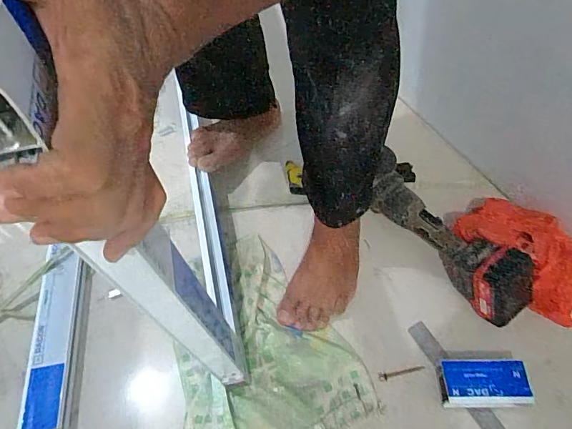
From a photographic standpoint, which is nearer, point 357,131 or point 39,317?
point 357,131

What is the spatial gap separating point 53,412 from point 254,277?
1.169 ft

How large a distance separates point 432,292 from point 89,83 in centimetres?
66.5

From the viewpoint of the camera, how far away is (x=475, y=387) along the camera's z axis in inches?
23.25

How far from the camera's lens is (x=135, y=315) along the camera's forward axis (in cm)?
72.0

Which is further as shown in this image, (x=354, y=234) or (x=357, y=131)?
(x=354, y=234)

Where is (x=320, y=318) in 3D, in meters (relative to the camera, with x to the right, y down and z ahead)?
(0.056, 0.167, 0.677)

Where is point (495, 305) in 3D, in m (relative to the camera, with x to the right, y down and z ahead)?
(0.309, 0.135, 0.623)

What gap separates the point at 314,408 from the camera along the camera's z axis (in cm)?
61.1

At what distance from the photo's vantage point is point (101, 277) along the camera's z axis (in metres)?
0.752

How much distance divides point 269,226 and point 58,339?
0.405 m

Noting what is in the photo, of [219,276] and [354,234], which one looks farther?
[354,234]

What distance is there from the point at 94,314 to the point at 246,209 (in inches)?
13.12

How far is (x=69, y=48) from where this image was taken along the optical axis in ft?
0.680

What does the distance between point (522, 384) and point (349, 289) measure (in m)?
0.275

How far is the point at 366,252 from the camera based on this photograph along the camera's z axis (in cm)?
76.3

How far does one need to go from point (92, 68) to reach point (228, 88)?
61.8cm

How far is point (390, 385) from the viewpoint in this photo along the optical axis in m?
0.630

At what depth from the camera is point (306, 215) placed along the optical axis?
83.4 cm

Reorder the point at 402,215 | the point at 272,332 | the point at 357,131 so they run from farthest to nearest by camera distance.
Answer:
the point at 402,215, the point at 272,332, the point at 357,131

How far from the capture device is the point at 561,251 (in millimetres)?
626

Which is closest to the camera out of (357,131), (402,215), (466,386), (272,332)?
(357,131)

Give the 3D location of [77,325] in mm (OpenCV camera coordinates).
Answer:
(-354, 189, 716)
